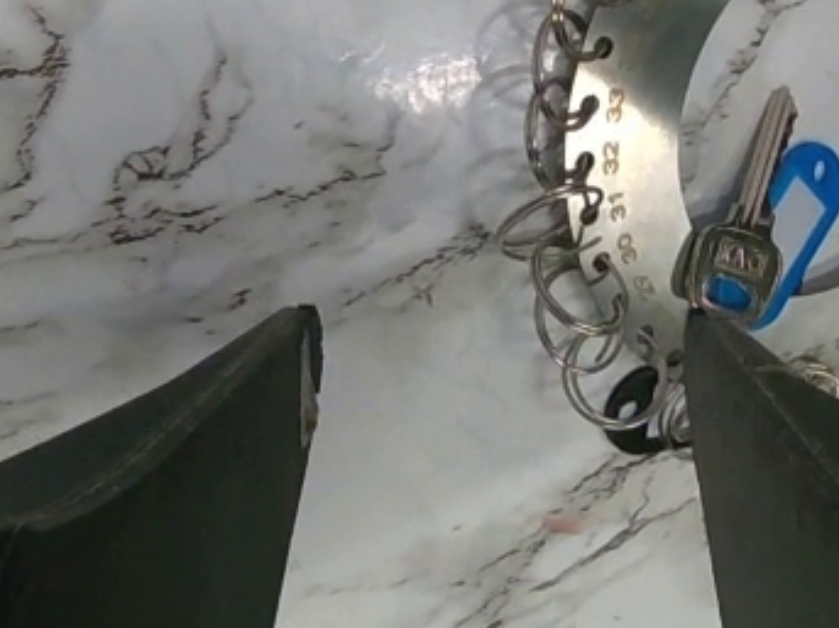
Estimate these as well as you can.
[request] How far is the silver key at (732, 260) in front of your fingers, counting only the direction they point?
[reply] roughly 46 mm
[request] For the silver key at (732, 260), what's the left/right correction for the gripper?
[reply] right 49 mm
